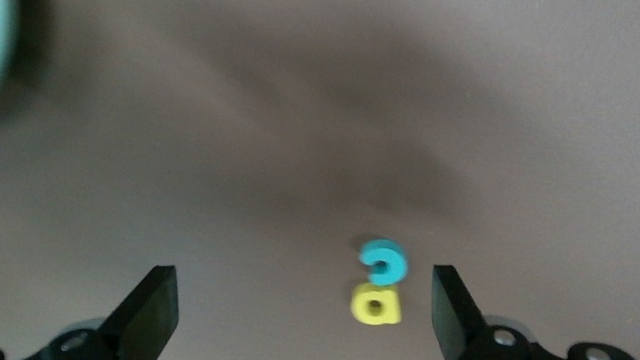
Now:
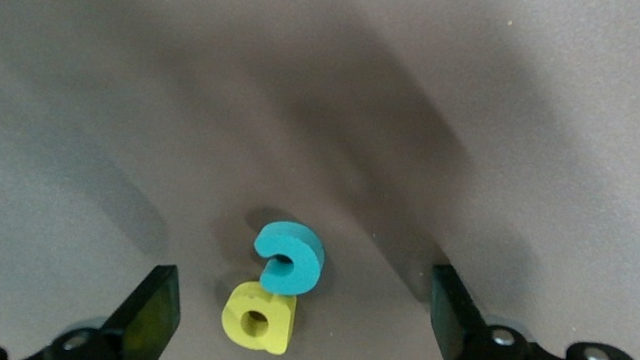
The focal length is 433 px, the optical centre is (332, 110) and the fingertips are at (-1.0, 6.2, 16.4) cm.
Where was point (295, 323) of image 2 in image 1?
[401, 302]
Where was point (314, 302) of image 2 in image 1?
[408, 286]
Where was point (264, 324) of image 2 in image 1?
[381, 307]
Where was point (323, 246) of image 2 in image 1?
[403, 249]
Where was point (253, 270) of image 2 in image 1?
[363, 274]
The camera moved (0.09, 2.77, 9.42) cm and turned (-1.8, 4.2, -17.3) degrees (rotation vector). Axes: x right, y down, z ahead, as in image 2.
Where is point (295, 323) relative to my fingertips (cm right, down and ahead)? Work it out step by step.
In image 1: (401, 302)
Lens distortion: small
Corrected for the turn = (401, 302) rotated by (1.8, -4.2, 17.3) degrees = (312, 292)
Disparity in y = 292 - 323 = -31 px
Pixels from centre = 292 - 110 = 182 px
Depth = (focal length * move down - pixels from centre * move ahead) / disparity = (433 * 2.77 - 182 * 9.42) / (-31) = (1199.41 - 1714.44) / (-31) = -515.03 / (-31) = 16.6 cm
Right of the camera = (x - centre x) * depth / focal length = (295 - 332) * 16.6 / 433 = -1.4 cm
Down from the camera = (y - centre y) * depth / focal length = (323 - 110) * 16.6 / 433 = 8.2 cm
Offset = (right, down, depth) - fingertips = (-1.4, 8.2, 16.6) - (-1.0, 6.2, 16.4) = (-0.4, 2.0, 0.2) cm
Between the fingers? no
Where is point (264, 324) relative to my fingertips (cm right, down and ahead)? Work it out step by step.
In image 1: (381, 307)
Lens distortion: small
Corrected for the turn = (381, 307) rotated by (1.8, -4.2, 17.3) degrees = (291, 292)
Disparity in y = 292 - 324 = -32 px
Pixels from centre = 292 - 110 = 182 px
Depth = (focal length * move down - pixels from centre * move ahead) / disparity = (433 * 2.77 - 182 * 9.42) / (-32) = (1199.41 - 1714.44) / (-32) = -515.03 / (-32) = 16.1 cm
Right of the camera = (x - centre x) * depth / focal length = (264 - 332) * 16.1 / 433 = -2.5 cm
Down from the camera = (y - centre y) * depth / focal length = (324 - 110) * 16.1 / 433 = 8.0 cm
Offset = (right, down, depth) - fingertips = (-2.5, 8.0, 16.1) - (-1.0, 6.2, 16.4) = (-1.5, 1.8, -0.3) cm
Between the fingers? maybe
